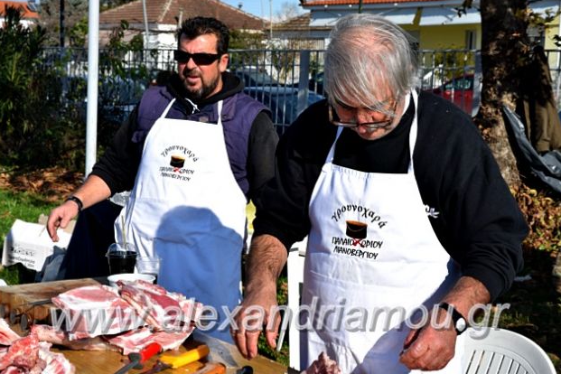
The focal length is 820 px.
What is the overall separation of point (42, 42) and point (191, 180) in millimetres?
10766

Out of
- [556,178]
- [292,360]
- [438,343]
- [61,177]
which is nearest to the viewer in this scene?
[438,343]

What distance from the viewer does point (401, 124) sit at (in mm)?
2748

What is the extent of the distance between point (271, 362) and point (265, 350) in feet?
8.84

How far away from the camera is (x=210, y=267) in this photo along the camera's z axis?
165 inches

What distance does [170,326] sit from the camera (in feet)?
9.39

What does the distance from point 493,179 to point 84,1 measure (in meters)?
49.2

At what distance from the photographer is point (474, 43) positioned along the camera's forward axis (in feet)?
88.6

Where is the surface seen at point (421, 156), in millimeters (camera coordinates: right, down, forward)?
(464, -100, 2715)

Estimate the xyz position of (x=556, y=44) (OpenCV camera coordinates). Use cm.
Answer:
(280, -144, 835)

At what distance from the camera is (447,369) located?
2.83 m

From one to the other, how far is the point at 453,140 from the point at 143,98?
2.15 metres

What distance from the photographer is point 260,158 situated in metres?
4.12

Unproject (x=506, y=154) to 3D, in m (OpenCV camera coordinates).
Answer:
(2.33, -0.34, 8.53)

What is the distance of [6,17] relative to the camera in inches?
537

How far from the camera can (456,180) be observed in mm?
2640

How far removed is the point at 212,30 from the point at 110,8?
54.6 m

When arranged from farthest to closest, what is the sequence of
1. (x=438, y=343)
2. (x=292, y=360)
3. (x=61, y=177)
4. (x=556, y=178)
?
(x=61, y=177), (x=556, y=178), (x=292, y=360), (x=438, y=343)

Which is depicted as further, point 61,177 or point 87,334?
point 61,177

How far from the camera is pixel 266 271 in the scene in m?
2.84

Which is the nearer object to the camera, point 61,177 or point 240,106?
point 240,106

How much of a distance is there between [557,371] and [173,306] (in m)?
3.21

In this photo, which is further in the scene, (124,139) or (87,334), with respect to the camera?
(124,139)
